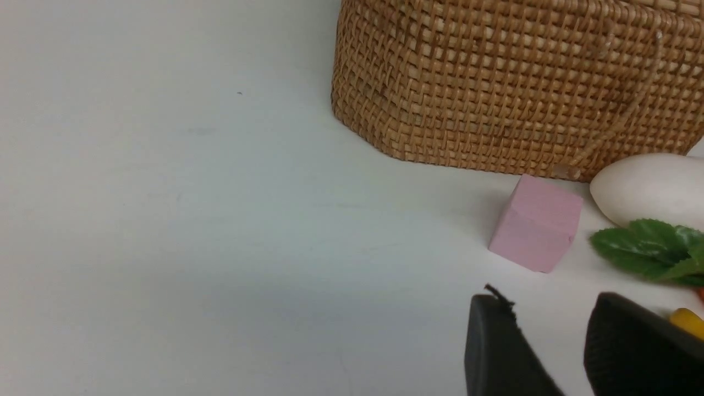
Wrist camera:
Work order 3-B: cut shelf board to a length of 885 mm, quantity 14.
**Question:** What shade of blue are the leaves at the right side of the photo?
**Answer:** They're green, not blue.

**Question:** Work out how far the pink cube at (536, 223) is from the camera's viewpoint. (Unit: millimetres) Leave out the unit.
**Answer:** 245

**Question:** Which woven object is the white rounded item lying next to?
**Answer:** The wicker basket.

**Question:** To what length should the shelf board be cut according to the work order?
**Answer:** The shelf board should be cut to 885 mm.

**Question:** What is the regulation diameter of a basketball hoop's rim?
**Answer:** 18 inches (about 46 cm).

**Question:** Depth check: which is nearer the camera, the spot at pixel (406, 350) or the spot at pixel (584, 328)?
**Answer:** spot at pixel (584, 328)

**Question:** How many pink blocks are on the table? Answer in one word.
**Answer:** One

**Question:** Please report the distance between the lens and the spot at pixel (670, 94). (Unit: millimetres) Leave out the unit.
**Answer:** 284

